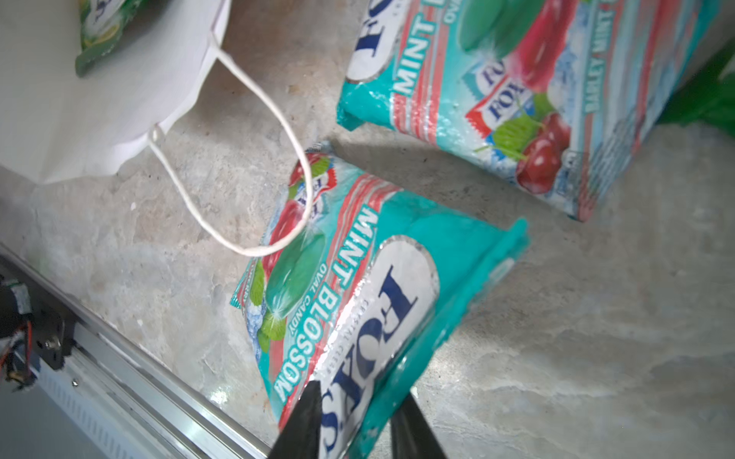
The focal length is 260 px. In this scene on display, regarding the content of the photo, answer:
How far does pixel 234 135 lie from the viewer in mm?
209

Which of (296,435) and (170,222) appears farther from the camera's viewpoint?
(170,222)

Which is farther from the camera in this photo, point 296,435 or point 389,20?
point 389,20

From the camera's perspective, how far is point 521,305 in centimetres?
14.4

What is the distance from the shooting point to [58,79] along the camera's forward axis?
0.588 ft

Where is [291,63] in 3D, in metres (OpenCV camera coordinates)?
(-0.045, -0.125, 0.187)

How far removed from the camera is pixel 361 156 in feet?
0.563

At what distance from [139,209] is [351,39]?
0.247 m

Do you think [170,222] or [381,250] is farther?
[170,222]

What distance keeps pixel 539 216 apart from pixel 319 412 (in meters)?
0.141

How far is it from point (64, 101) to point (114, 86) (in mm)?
32

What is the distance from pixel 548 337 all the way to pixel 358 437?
12.4 centimetres

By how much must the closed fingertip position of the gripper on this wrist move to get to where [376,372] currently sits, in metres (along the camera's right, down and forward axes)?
(0.008, -0.015, -0.015)

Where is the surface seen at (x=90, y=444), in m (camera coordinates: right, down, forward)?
(-0.311, 0.216, 0.301)

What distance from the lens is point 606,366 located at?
132mm

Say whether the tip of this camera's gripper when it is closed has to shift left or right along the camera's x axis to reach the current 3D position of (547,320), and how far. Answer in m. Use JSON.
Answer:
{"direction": "right", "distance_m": 0.106}

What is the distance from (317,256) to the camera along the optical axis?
0.118 m

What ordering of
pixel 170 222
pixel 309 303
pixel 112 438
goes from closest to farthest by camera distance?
pixel 309 303, pixel 170 222, pixel 112 438

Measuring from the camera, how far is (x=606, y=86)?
0.375 feet

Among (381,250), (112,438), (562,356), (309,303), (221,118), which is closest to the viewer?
(381,250)

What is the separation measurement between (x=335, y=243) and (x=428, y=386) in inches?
4.46

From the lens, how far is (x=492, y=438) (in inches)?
6.00

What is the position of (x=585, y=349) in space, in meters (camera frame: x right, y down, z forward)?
(0.121, 0.050, 0.135)

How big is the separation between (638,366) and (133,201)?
1.307 ft

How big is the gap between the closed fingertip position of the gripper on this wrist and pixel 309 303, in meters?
0.039

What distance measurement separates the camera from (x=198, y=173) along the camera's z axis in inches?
8.89

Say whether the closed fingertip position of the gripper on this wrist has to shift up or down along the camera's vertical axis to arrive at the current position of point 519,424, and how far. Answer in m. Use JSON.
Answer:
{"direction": "down", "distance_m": 0.044}
